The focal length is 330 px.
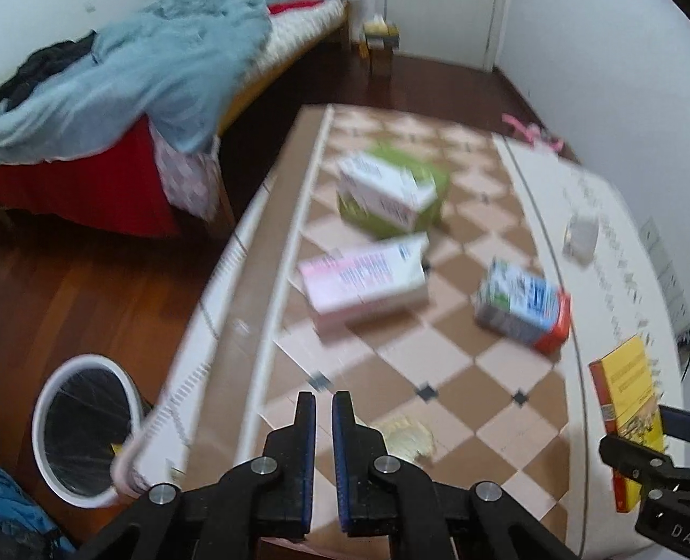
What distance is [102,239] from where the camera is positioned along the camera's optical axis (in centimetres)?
91.8

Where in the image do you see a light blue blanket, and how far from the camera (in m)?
(147, 70), 0.454 m

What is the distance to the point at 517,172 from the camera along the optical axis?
1.362 ft

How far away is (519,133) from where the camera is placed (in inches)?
39.03

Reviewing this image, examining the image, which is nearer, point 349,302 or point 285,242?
point 349,302

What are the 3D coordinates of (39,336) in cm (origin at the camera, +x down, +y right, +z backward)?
(14.8, -96.9, -69.6)

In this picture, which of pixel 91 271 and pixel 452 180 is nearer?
pixel 452 180

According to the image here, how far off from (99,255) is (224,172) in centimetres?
53.5

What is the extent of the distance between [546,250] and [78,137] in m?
0.908

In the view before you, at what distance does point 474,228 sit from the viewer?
0.340 m

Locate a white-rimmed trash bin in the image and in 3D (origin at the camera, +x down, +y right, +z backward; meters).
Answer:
(86, 431), at (0.278, -0.496, -0.435)

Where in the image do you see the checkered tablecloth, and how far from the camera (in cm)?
[452,359], 25.2 cm

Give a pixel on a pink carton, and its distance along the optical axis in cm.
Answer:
(364, 283), 25.1 cm

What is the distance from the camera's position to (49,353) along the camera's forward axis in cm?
66.7

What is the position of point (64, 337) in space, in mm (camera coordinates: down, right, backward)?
(145, -830, -702)

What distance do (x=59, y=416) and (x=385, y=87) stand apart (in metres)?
1.954

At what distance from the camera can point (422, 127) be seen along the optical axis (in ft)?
1.537

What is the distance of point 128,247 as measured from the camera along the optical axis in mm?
892

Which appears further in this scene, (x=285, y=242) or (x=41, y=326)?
(x=41, y=326)

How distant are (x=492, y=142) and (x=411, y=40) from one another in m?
2.244

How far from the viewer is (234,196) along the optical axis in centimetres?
101.1

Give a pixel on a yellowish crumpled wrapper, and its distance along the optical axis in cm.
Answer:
(407, 432), 21.8 cm
